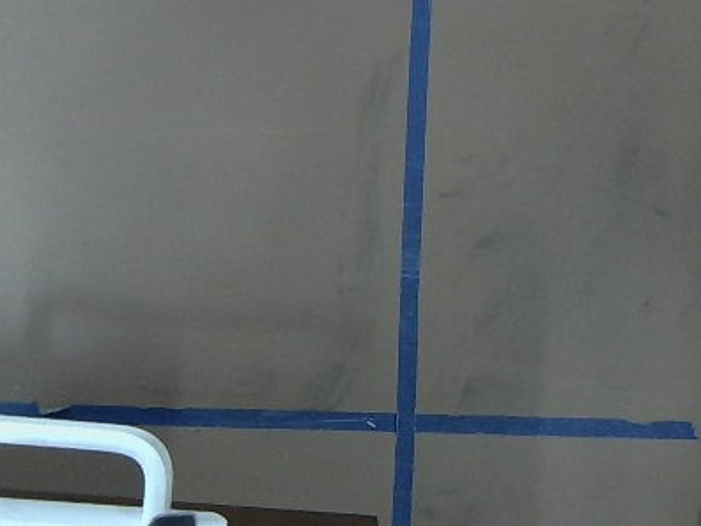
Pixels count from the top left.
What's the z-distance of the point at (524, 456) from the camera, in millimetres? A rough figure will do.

About 437 mm

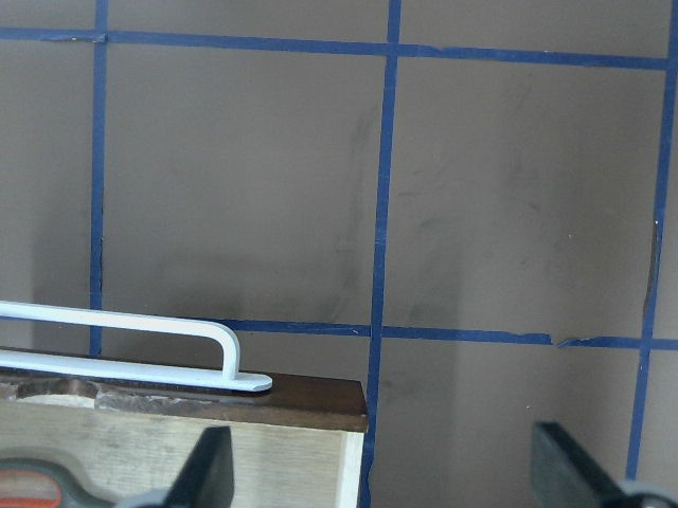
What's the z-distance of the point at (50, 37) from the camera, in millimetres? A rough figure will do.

About 406 mm

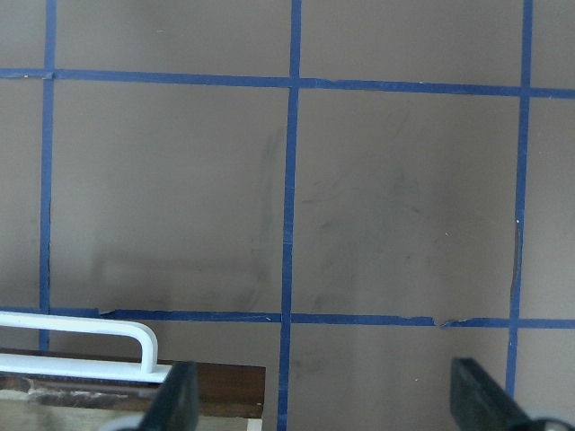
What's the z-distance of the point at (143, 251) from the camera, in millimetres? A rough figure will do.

About 421 mm

